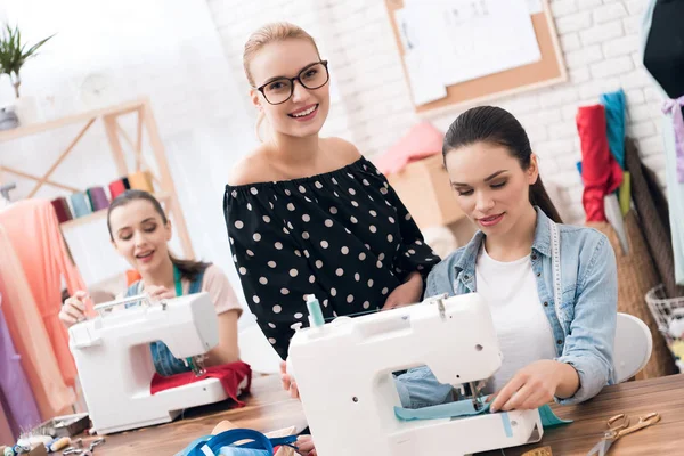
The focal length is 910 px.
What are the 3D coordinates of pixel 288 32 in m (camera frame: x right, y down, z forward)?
(-0.12, -0.44, 2.04)

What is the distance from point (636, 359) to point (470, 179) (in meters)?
0.65

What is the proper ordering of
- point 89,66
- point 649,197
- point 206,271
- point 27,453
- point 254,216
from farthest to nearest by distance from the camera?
point 89,66 > point 649,197 > point 206,271 > point 27,453 > point 254,216

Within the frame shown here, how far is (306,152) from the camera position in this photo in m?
2.15

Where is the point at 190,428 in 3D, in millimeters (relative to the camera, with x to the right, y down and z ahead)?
(-418, 553, 2525)

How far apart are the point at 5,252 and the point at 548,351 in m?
2.32

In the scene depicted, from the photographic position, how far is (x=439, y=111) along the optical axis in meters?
4.64

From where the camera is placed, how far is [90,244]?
4637 mm

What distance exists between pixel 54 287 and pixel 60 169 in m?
1.15

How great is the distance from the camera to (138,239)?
2975 millimetres

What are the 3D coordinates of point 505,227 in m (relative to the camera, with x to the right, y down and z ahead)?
(0.35, 0.00, 1.94)

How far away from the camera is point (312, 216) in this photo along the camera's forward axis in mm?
2113

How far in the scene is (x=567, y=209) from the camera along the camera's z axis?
14.3ft

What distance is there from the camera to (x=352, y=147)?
2.35m

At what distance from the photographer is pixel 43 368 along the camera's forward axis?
3.55m

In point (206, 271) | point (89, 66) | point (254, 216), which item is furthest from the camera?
point (89, 66)

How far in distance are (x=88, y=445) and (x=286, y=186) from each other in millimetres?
1069

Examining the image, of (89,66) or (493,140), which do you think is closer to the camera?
(493,140)

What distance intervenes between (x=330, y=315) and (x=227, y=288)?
3.28 ft

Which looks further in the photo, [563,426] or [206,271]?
[206,271]

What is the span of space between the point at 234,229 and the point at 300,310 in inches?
9.2

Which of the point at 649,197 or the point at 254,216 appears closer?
the point at 254,216

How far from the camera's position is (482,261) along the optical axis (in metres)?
2.04
